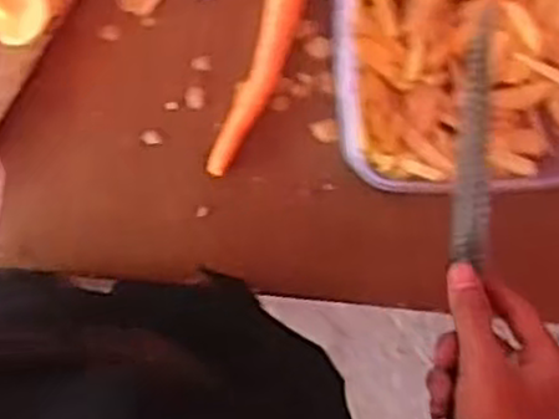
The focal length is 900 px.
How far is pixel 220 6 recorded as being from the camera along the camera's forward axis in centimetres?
65.5

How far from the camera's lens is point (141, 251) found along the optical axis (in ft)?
2.19

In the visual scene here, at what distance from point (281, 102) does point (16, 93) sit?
19.5cm

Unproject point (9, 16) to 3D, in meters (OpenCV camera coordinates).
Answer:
(-0.188, -0.134, 0.598)

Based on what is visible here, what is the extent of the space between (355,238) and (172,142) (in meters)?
0.15

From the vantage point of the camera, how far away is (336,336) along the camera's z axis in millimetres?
1483

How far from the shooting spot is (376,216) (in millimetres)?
686

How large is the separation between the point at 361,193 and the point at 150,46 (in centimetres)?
19.1

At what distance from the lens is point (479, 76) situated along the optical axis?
0.59 meters

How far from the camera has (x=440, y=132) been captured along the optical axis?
68.4 centimetres

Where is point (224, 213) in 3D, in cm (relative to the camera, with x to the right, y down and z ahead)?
(-4.2, 0.2, 67.1)

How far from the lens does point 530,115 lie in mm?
710

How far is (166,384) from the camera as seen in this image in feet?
1.30

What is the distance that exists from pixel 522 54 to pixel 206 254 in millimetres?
273

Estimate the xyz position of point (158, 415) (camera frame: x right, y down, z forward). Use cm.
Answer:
(-5.1, 8.5, 37.6)

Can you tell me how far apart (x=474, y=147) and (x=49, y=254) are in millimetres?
305

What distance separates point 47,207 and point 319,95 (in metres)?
0.22

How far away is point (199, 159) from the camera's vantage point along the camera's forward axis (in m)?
0.66
